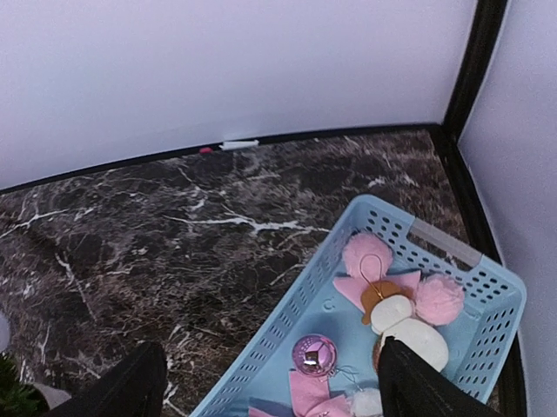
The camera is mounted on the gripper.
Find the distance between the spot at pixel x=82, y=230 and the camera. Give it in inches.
17.3 inches.

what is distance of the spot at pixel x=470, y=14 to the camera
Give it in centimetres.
28.0 centimetres.

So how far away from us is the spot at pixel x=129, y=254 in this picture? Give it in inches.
15.8 inches.

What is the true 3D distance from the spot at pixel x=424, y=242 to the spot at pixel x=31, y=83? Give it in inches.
25.3 inches.

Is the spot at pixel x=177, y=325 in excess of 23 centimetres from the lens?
Yes.

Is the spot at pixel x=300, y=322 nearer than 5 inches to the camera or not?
No.

